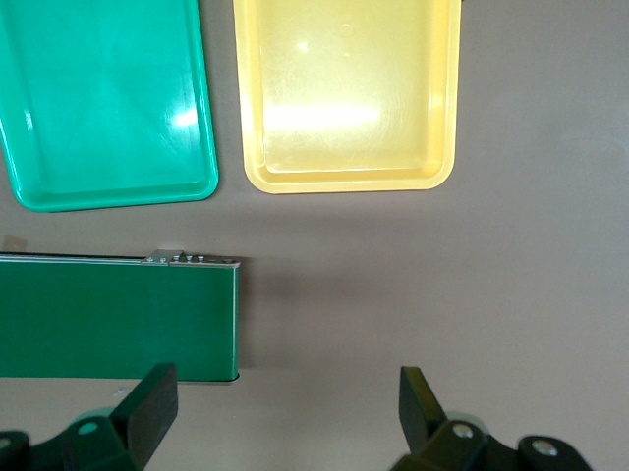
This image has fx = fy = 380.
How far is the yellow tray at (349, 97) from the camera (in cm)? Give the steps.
Actual size ≈ 26.8 cm
Edges: (240, 97), (457, 97)
Size in the image = 457 − 240 = 217 px
Depth = focal length × actual size ÷ size in the image = 380 × 26.8 ÷ 217 = 46.9 cm
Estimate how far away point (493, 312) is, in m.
0.56
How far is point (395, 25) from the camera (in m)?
0.47
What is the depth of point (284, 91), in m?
0.48
